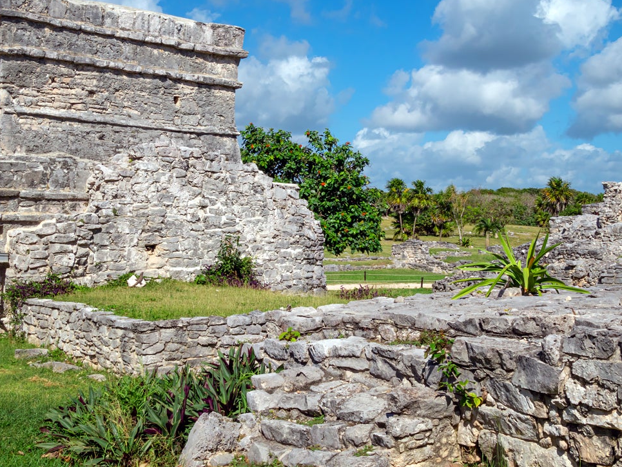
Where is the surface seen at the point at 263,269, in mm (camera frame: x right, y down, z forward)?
(-1156, 860, 17062)

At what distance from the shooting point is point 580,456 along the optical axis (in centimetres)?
538

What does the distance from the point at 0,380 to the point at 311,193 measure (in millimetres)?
15387

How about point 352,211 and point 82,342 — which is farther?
point 352,211

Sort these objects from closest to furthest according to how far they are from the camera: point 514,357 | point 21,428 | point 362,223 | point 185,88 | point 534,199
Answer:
point 514,357 < point 21,428 < point 185,88 < point 362,223 < point 534,199

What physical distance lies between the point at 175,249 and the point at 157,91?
514 cm

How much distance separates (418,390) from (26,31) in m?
14.2

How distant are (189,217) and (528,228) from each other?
1868 inches

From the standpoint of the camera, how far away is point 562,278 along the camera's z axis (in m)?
20.1

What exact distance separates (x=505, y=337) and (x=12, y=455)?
5.15 metres

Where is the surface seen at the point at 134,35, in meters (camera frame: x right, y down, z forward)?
(-4.61, -5.16, 18.12)

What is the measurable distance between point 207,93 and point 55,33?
430 cm

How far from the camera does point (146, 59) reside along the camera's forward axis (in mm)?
18499

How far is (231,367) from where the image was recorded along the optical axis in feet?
27.4

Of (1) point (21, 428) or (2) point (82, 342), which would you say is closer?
(1) point (21, 428)

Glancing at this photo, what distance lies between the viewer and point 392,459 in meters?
6.11

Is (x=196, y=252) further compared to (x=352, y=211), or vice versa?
(x=352, y=211)

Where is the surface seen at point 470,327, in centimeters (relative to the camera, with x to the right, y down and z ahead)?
(153, 90, 676)

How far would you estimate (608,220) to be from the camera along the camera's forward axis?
28317 millimetres

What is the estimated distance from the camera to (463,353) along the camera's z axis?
252 inches

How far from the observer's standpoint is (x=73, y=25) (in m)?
17.2

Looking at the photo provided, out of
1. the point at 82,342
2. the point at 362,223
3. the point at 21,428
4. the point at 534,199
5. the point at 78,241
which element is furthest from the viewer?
the point at 534,199

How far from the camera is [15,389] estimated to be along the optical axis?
10.1 meters
